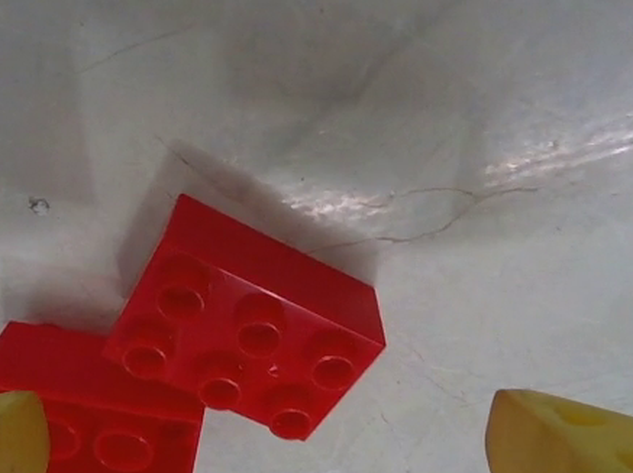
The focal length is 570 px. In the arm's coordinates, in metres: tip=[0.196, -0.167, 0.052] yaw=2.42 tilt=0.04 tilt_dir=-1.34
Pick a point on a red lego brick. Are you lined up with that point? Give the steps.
Red lego brick: at (126, 430)
Going straight down, the gripper lands at: (267, 355)
Offset right in the picture: about -0.030 m
Offset up in the picture: about -0.021 m
Picture right, in the arm's axes = (cos(yaw), sin(yaw)) = (cos(2.42), sin(2.42)) = (-0.751, 0.661)
Picture up, in the arm's axes = (-sin(yaw), cos(yaw)) = (-0.661, -0.751)
Move = offset right * picture right + offset up * picture up = -0.030 * (-0.751, 0.661) + (-0.021) * (-0.661, -0.751) = (0.036, -0.004) m
Target = tip + move = (0.196, -0.167) + (0.036, -0.004) = (0.232, -0.171) m
Length of the move = sqrt(0.036^2 + (-0.004)^2) = 0.036 m
Lined up (within 0.02 m)? 0.036 >= 0.02, so no
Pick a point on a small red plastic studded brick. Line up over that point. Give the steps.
Small red plastic studded brick: at (235, 317)
Going straight down, the gripper lands at: (267, 355)
Offset right in the picture: about -0.006 m
Offset up in the picture: about 0.007 m
Picture right, in the arm's axes = (cos(yaw), sin(yaw)) = (cos(2.42), sin(2.42)) = (-0.751, 0.661)
Picture up, in the arm's axes = (-sin(yaw), cos(yaw)) = (-0.661, -0.751)
Move = offset right * picture right + offset up * picture up = -0.006 * (-0.751, 0.661) + 0.007 * (-0.661, -0.751) = (0.000, -0.009) m
Target = tip + move = (0.196, -0.167) + (0.000, -0.009) = (0.196, -0.176) m
Length of the move = sqrt(0.000^2 + (-0.009)^2) = 0.009 m
Lined up already (within 0.02 m)? 0.009 < 0.02, so yes
